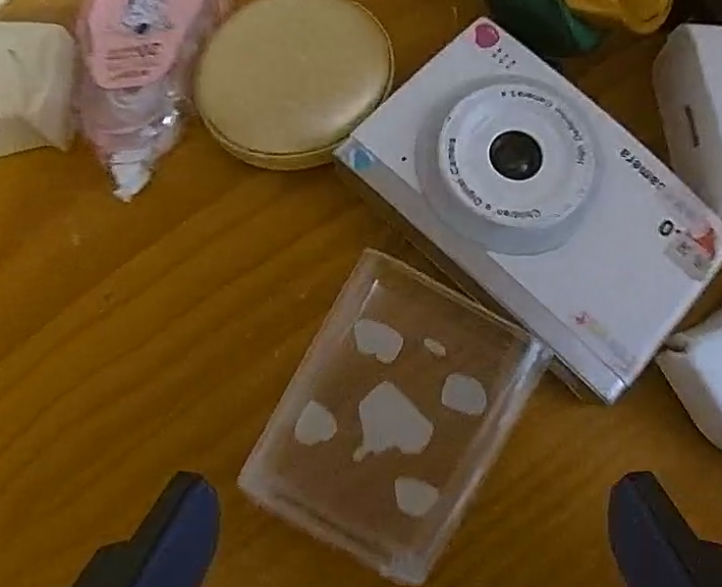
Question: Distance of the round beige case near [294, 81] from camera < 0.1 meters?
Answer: no

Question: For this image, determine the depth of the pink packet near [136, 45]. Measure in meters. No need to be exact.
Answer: 0.16 meters

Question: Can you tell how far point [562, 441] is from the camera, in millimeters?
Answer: 152 millimeters

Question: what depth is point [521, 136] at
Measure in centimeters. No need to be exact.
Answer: 14 centimeters

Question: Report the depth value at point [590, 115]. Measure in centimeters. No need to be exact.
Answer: 15 centimeters

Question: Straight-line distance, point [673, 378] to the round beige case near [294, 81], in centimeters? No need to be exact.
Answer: 12 centimeters

